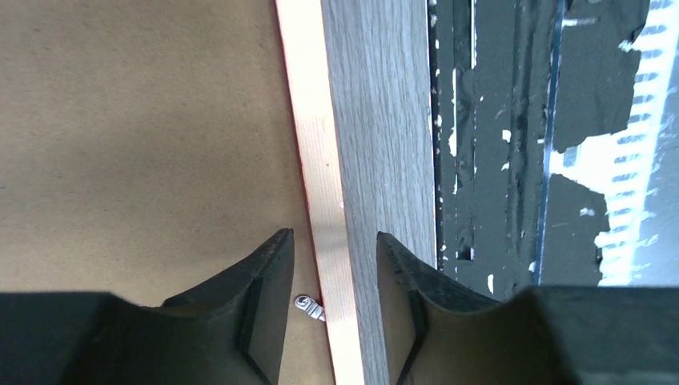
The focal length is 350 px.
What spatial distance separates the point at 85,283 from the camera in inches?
6.25

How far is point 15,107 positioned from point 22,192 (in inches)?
1.36

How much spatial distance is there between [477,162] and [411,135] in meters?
0.039

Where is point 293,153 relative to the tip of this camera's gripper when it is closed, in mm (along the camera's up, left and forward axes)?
(36, 18, 6)

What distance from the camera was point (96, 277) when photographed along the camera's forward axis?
0.522 ft

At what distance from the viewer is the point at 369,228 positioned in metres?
0.177

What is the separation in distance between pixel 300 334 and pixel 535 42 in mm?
188

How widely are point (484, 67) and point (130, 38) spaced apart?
5.89 inches

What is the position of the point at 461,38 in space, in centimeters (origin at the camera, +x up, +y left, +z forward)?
(7.0, -5.5, 15.3)

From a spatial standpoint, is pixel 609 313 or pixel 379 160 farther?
pixel 379 160

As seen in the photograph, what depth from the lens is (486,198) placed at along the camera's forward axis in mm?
183

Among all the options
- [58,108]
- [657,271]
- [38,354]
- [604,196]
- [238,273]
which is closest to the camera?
[38,354]

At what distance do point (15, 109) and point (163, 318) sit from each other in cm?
14.3

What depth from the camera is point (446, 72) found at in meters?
0.157

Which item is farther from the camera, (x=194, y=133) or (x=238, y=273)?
(x=194, y=133)

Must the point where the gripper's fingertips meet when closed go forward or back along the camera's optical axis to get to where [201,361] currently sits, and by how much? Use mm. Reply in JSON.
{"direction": "back", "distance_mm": 95}

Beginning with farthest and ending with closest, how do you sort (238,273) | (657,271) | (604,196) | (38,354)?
(657,271) > (604,196) > (238,273) > (38,354)

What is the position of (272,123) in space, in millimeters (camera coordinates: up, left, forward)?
(31, 29, 149)

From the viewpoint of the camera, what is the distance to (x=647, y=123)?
182 mm

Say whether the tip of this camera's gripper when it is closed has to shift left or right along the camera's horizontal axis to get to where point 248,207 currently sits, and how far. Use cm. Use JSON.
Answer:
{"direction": "left", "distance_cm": 3.9}

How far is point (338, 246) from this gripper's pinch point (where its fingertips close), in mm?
25

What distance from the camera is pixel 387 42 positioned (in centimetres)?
14.8

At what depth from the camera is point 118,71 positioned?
0.133 metres

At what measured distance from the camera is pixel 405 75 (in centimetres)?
15.4

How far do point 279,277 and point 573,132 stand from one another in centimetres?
16.6

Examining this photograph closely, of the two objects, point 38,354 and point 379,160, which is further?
point 379,160

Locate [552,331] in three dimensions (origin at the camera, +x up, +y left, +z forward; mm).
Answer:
(-13, -20, 32)
